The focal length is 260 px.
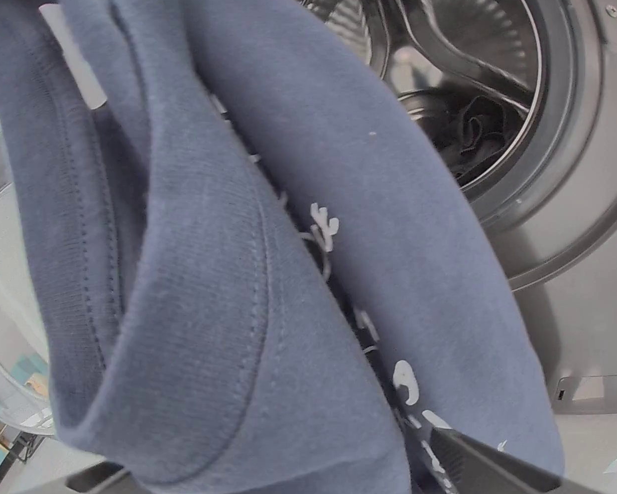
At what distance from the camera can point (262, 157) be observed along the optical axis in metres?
0.090

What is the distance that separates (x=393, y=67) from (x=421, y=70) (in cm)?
4.6

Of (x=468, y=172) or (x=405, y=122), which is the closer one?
(x=405, y=122)

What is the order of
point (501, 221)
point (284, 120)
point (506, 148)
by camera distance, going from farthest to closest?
point (506, 148) > point (501, 221) > point (284, 120)

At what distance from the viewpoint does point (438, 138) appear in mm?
359

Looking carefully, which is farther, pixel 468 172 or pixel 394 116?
pixel 468 172

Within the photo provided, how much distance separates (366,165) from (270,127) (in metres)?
0.033

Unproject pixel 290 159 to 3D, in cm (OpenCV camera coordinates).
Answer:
(-0.6, -2.9, 8.4)

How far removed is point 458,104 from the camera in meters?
0.362

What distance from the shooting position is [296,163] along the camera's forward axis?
0.084m

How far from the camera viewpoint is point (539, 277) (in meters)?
0.175

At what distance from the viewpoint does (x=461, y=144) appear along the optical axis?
276mm

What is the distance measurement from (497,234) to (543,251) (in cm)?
4.2

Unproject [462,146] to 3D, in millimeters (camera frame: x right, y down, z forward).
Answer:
(177, -124, 273)

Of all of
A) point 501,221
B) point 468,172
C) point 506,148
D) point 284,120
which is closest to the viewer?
point 284,120

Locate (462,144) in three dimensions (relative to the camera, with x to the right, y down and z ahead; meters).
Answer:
(0.176, -0.125, 0.272)

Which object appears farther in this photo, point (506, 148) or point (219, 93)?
point (506, 148)

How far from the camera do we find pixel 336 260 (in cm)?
8.8

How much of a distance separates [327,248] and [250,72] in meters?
0.065

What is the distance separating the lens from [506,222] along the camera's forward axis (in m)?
0.176

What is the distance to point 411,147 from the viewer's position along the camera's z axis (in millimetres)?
85

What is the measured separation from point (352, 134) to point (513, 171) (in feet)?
0.507
